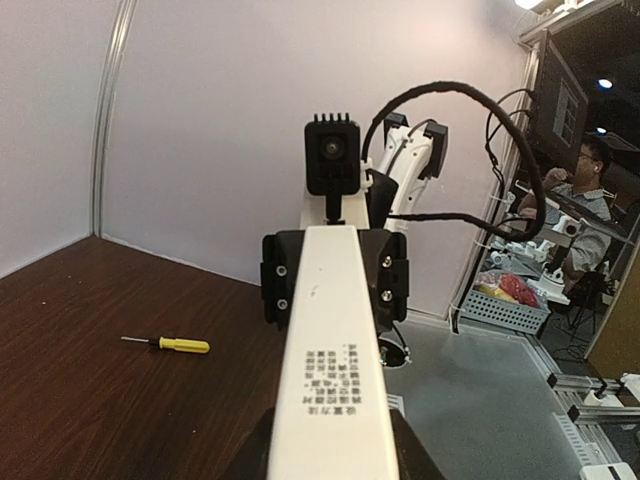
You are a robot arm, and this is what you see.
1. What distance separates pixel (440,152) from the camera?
Looks like 0.450 m.
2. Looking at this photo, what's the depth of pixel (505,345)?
Maybe 0.742 m.
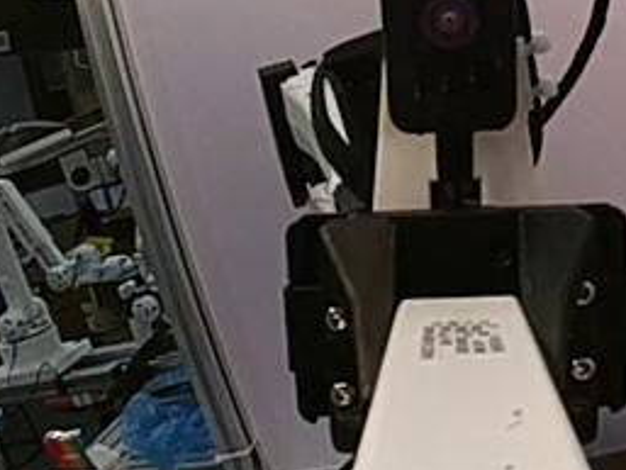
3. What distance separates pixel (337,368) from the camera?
Looks like 0.228 m.
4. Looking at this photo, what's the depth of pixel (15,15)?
Maybe 0.773 m.
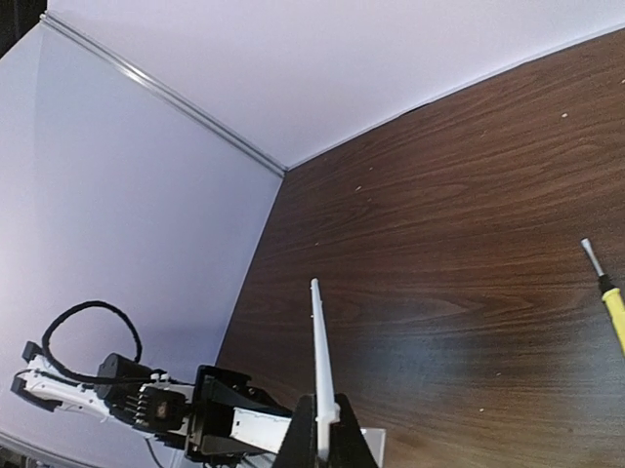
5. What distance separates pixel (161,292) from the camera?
Looks like 0.759 m.
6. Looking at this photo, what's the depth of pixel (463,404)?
Maybe 0.303 m.
